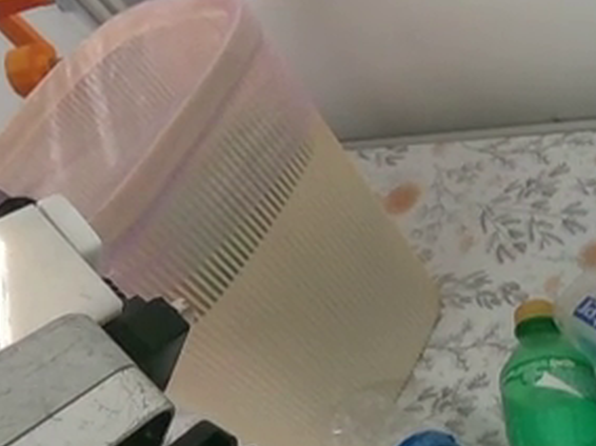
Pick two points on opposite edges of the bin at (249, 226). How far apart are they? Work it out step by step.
Physical size: about 37.5 cm
Edges: (77, 46), (387, 404)
Apparent size = sqrt((387 - 77)^2 + (404 - 46)^2) = 474 px
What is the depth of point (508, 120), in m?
0.826
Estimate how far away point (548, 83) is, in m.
0.760
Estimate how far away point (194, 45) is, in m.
0.632
